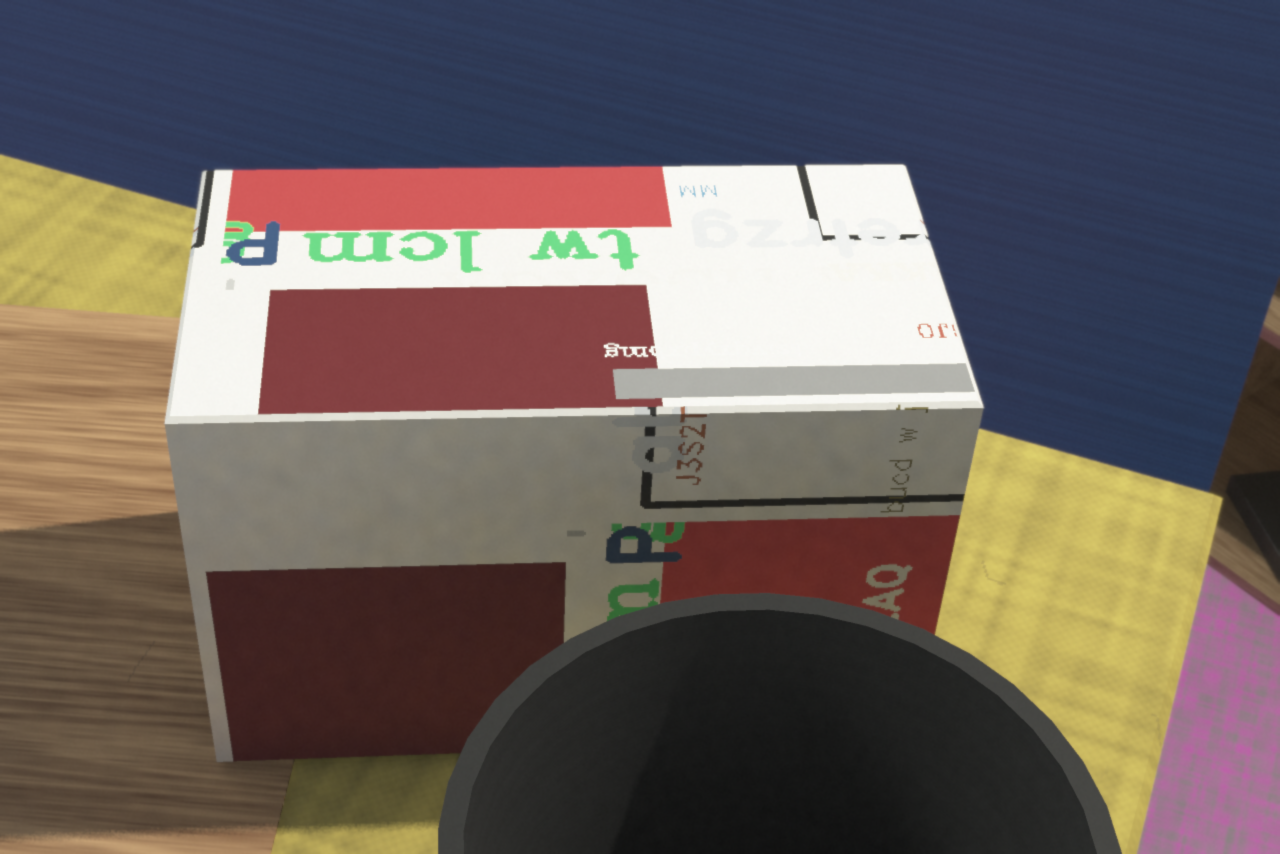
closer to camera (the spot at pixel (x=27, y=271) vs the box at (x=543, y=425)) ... the box at (x=543, y=425)
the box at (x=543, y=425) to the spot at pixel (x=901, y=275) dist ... 7 cm
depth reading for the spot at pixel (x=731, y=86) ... 74 cm
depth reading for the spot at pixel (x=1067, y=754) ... 24 cm
